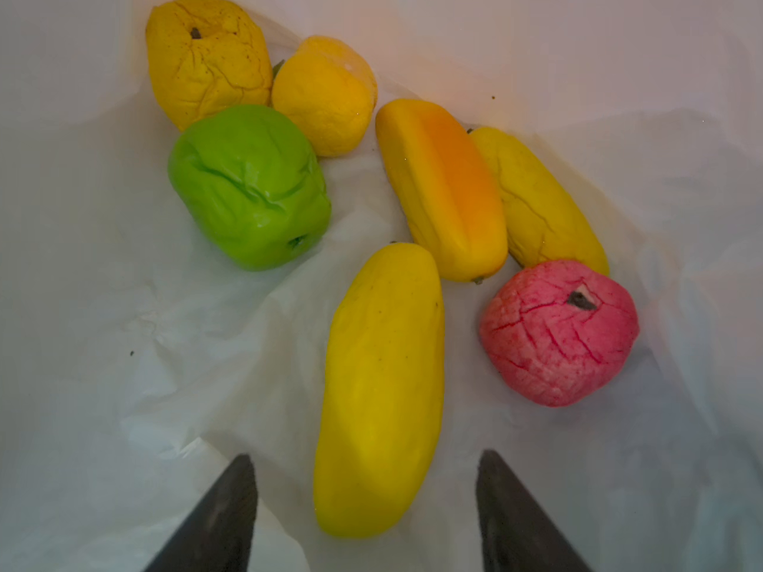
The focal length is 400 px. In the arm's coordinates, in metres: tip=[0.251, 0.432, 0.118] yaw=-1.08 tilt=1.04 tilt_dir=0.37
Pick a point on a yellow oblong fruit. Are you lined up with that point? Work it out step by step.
Yellow oblong fruit: at (380, 393)
Spot straight below the gripper: (322, 490)
Gap right in the picture ~ 0.019 m
Gap up in the picture ~ 0.031 m
Picture right, in the arm's axes = (cos(yaw), sin(yaw)) = (cos(-1.08), sin(-1.08)) = (0.471, -0.882)
Picture up, in the arm's axes = (-sin(yaw), cos(yaw)) = (0.882, 0.471)
Move = gap right * picture right + gap up * picture up = 0.019 * (0.471, -0.882) + 0.031 * (0.882, 0.471) = (0.036, -0.002) m
Target = tip + move = (0.251, 0.432) + (0.036, -0.002) = (0.287, 0.430) m
Distance to move = sqrt(0.036**2 + (-0.002)**2) = 0.036 m
Lined up (within 0.02 m)? 0.036 >= 0.02, so no
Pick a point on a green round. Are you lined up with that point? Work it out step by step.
Green round: at (250, 188)
Spot straight below the gripper: (322, 490)
Gap right in the picture ~ -0.041 m
Gap up in the picture ~ 0.109 m
Picture right, in the arm's axes = (cos(yaw), sin(yaw)) = (cos(-1.08), sin(-1.08)) = (0.471, -0.882)
Picture up, in the arm's axes = (-sin(yaw), cos(yaw)) = (0.882, 0.471)
Move = gap right * picture right + gap up * picture up = -0.041 * (0.471, -0.882) + 0.109 * (0.882, 0.471) = (0.077, 0.088) m
Target = tip + move = (0.251, 0.432) + (0.077, 0.088) = (0.328, 0.520) m
Distance to move = sqrt(0.077**2 + 0.088**2) = 0.117 m
Lined up (within 0.02 m)? 0.117 >= 0.02, so no
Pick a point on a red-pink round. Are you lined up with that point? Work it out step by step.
Red-pink round: at (559, 332)
Spot straight below the gripper: (322, 490)
Gap right in the picture ~ 0.105 m
Gap up in the picture ~ 0.059 m
Picture right, in the arm's axes = (cos(yaw), sin(yaw)) = (cos(-1.08), sin(-1.08)) = (0.471, -0.882)
Picture up, in the arm's axes = (-sin(yaw), cos(yaw)) = (0.882, 0.471)
Move = gap right * picture right + gap up * picture up = 0.105 * (0.471, -0.882) + 0.059 * (0.882, 0.471) = (0.101, -0.065) m
Target = tip + move = (0.251, 0.432) + (0.101, -0.065) = (0.352, 0.367) m
Distance to move = sqrt(0.101**2 + (-0.065)**2) = 0.120 m
Lined up (within 0.02 m)? 0.120 >= 0.02, so no
